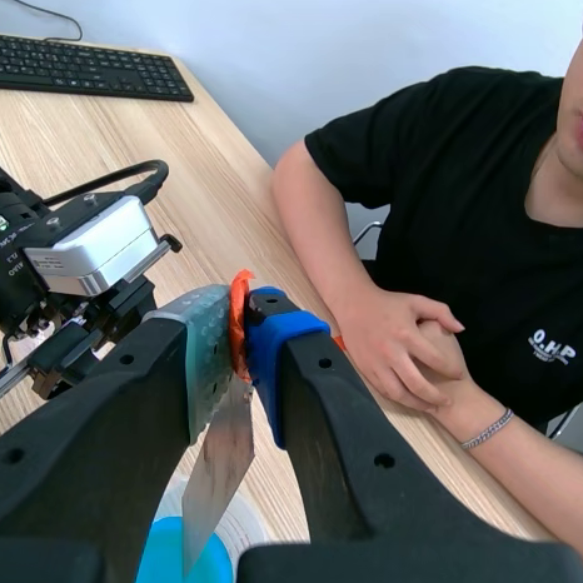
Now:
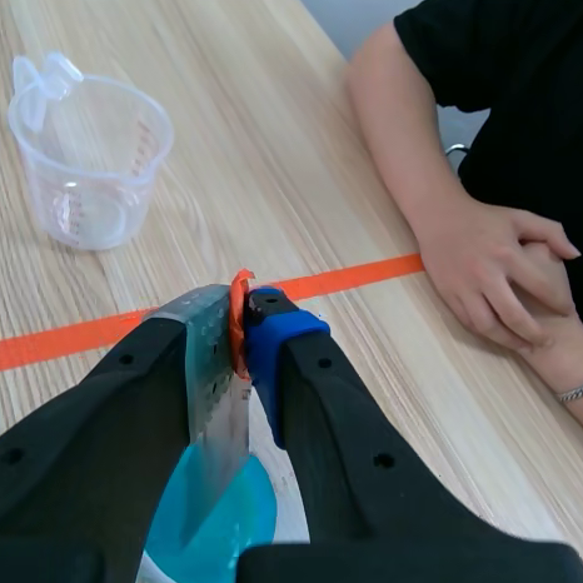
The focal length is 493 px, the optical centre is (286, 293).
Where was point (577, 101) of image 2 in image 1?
[451, 204]
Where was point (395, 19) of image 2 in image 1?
[306, 138]
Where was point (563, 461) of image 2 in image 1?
[469, 499]
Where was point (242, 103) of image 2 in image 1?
[183, 220]
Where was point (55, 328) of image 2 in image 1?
hidden
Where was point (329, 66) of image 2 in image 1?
[256, 176]
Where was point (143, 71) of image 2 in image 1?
hidden
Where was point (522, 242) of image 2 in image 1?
[419, 321]
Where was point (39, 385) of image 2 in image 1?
hidden
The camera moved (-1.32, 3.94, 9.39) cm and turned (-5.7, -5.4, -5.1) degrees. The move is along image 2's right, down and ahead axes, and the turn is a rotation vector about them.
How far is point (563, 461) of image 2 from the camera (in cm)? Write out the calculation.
Same point in image 1: (469, 499)
Lens distortion: small
With the camera's turn undone = (469, 499) rotated by (5.7, 5.4, 5.1) degrees = (498, 467)
Shift in x = 498 − 563 = -65 px
Pixels from centre = 498 − 286 = 212 px
Depth = (focal length × move right − pixels from centre × move ahead) / shift = (493 × (-1.32) − 212 × 9.39) / (-65) = (-650.76 − 1990.68) / (-65) = -2641.44 / (-65) = 40.6 cm
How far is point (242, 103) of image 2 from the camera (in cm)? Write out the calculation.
Same point in image 1: (183, 220)
Lens distortion: small
With the camera's turn undone = (183, 220) rotated by (5.7, 5.4, 5.1) degrees = (238, 164)
Shift in y = 164 − 103 = 61 px
Pixels from centre = 164 − 293 = -129 px
Depth = (focal length × move down − pixels from centre × move ahead) / shift = (493 × 3.94 − (-129) × 9.39) / 61 = (1942.42 − (-1211.31)) / 61 = 3153.73 / 61 = 51.7 cm
